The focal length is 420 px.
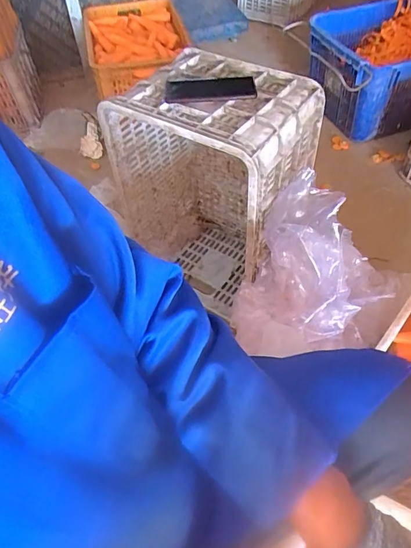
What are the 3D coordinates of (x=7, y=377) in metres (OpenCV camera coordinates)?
(-0.100, 0.052, 0.214)

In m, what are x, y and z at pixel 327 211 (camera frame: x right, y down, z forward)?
(0.214, -0.109, 0.738)

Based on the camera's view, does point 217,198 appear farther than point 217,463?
Yes

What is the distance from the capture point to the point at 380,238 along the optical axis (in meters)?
1.287

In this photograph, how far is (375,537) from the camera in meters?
0.304

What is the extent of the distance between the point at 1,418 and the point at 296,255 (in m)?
0.675

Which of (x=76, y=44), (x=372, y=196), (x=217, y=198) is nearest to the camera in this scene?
(x=217, y=198)

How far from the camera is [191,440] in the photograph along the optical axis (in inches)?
13.75

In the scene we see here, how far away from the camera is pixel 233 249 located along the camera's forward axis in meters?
1.188

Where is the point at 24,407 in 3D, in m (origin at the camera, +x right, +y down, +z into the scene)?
(-0.092, 0.068, 0.215)

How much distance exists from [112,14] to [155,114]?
1356mm

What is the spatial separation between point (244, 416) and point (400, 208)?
47.11 inches

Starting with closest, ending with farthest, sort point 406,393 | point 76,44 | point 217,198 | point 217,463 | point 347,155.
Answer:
1. point 217,463
2. point 406,393
3. point 217,198
4. point 347,155
5. point 76,44

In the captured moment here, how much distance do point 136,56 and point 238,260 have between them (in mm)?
899

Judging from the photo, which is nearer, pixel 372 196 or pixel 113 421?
pixel 113 421

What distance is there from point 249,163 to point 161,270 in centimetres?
34.1

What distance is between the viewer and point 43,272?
9.71 inches

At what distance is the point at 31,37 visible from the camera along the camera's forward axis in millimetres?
1875

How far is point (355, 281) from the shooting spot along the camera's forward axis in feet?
2.740

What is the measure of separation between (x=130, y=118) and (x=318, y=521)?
76.8 cm

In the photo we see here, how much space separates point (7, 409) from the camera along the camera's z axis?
0.210m

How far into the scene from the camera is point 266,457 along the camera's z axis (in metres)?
0.337
